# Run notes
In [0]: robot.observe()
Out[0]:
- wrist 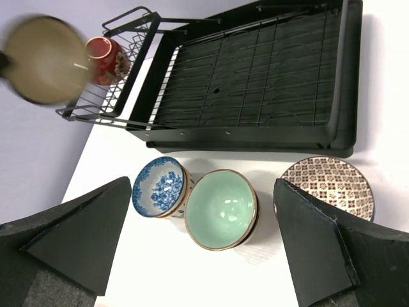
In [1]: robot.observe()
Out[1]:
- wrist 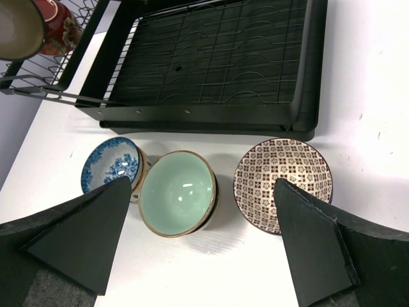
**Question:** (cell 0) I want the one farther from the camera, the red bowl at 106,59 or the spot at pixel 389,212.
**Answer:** the red bowl at 106,59

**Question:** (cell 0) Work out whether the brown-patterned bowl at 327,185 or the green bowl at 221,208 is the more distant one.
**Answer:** the green bowl

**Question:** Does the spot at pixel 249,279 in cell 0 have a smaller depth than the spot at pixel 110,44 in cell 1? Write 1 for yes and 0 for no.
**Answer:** 1

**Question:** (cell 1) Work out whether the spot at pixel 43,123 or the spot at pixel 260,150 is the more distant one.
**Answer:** the spot at pixel 43,123

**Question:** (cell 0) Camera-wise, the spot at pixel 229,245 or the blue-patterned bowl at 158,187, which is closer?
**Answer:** the spot at pixel 229,245

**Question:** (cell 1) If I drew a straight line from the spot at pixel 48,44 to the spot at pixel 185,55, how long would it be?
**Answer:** approximately 27.3 cm

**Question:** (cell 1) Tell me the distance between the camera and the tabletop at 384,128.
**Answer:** approximately 34.6 cm

